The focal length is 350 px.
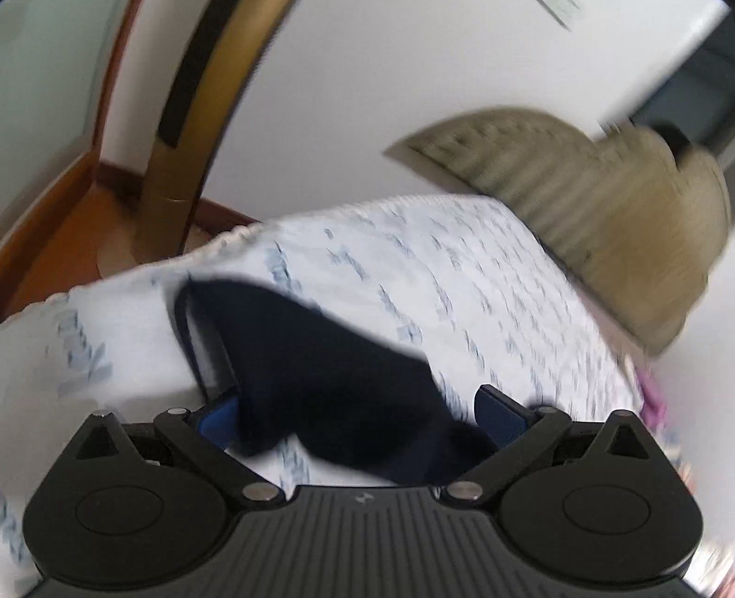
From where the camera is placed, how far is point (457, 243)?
397 mm

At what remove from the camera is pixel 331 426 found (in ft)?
0.537

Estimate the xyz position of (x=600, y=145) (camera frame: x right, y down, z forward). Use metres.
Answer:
(0.633, -0.419, 0.723)

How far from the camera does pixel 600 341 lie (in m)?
0.631

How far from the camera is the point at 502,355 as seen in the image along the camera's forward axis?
1.082ft

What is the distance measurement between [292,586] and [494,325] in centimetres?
34.3

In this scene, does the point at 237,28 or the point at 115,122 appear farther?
the point at 115,122

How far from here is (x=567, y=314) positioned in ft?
1.912

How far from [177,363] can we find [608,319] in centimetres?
148.8

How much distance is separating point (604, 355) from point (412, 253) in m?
0.577

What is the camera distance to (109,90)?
531 millimetres

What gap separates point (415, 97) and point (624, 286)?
43.81 inches

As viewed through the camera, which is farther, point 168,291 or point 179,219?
point 179,219

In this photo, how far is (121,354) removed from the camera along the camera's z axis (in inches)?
5.01

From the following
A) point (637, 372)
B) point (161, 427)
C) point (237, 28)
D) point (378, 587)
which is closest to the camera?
point (378, 587)

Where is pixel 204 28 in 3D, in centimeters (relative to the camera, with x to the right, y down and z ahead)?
(-24.0, -40.4, 35.9)

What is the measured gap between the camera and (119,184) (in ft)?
2.350

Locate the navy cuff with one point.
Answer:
(331,368)
